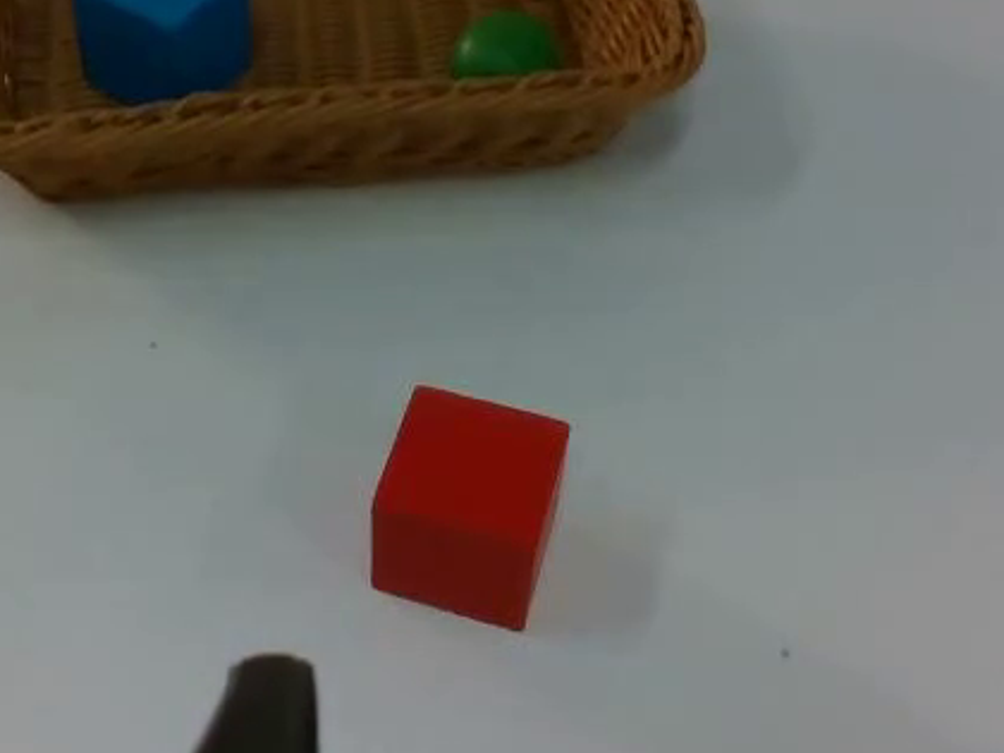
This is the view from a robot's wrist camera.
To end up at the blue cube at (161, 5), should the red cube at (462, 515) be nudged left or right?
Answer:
left
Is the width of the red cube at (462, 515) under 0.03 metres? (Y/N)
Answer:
N
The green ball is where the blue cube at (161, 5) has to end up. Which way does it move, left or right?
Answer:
right
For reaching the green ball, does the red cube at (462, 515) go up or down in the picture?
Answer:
up
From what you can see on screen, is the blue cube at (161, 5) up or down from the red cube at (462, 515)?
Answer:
up
